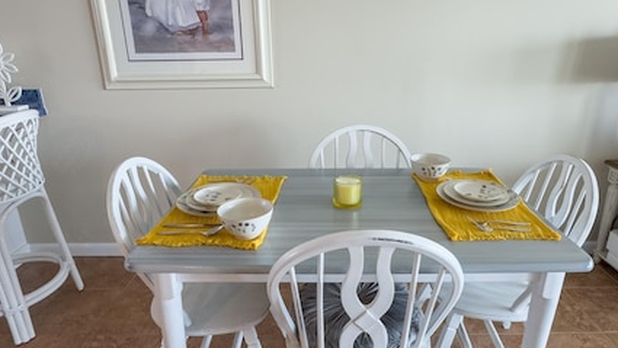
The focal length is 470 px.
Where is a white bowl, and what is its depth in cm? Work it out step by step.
Pixel: (246, 216)
Edges: (218, 217), (271, 216)
Apparent size = sqrt((271 - 218)**2 + (217 - 216)**2) = 53 px
True size ~ 13.9 cm
Distance = focal length * true size / apparent size = 470 * 13.9 / 53 = 123.3 cm
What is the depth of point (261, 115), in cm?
215.7
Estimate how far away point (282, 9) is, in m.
1.997
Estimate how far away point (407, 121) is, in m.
2.172
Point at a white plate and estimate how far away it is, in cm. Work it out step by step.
Pixel: (476, 206)
Edges: (436, 192), (514, 206)
Apparent size = sqrt((514 - 436)**2 + (206 - 192)**2) = 79 px
True size ~ 23.9 cm
Distance = focal length * true size / apparent size = 470 * 23.9 / 79 = 142.2 cm
